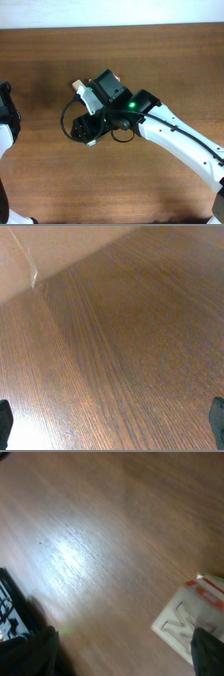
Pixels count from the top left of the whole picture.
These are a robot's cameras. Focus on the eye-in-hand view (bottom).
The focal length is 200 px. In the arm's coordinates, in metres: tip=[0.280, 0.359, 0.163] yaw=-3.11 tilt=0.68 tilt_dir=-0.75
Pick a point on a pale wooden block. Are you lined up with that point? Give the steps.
Pale wooden block: at (193, 619)
Spot straight below the gripper: (194, 596)
Gap right in the image ≈ 0.027 m
Gap up in the image ≈ 0.006 m, ignoring height (the point only appears below the landing spot because of the viewpoint)
Image right, in the arm's axes = (cos(yaw), sin(yaw)) = (cos(-3.11), sin(-3.11)) = (-1.000, -0.032)
Image up, in the arm's axes = (-sin(yaw), cos(yaw)) = (0.032, -1.000)
Move = gap right · image right + gap up · image up = 0.027 · (-1.000, -0.032) + 0.006 · (0.032, -1.000) = (-0.027, -0.007) m
New position = tip + move = (0.280, 0.359) + (-0.027, -0.007) = (0.253, 0.352) m
Distance to move = √((-0.027)² + (-0.007)²) = 0.028 m
Lined up (within 0.02 m)? 0.028 ≥ 0.02, so no
